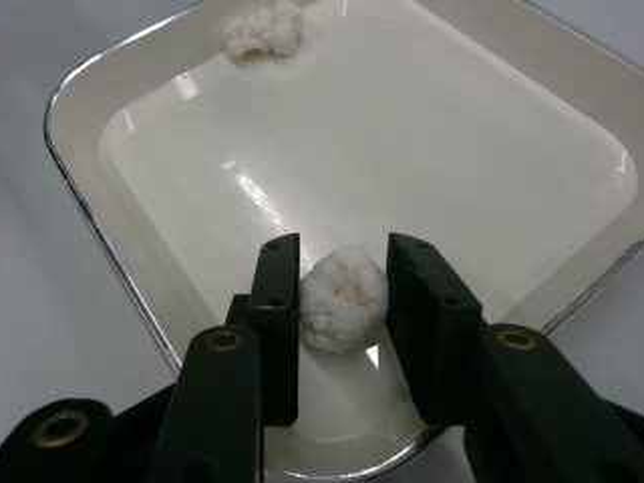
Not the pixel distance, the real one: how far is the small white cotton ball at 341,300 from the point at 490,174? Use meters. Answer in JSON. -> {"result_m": 0.072}
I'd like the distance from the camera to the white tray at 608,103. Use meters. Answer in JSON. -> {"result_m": 0.135}
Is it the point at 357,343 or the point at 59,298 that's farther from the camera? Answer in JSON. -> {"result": "point at 59,298"}
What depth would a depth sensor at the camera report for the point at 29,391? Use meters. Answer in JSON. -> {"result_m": 0.110}
